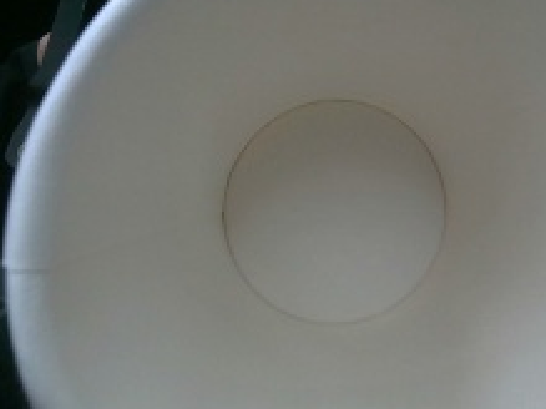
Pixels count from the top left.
| depth at the cup near (337, 210) | 13.0 centimeters |
| the surface at (472, 180) depth | 10.9 centimeters |
| proximity winner the surface at (307, 125) vs the surface at (38, 183) | The surface at (38, 183) |
| the cup near (337, 210) → the surface at (355, 213) length | 0.5 centimeters |
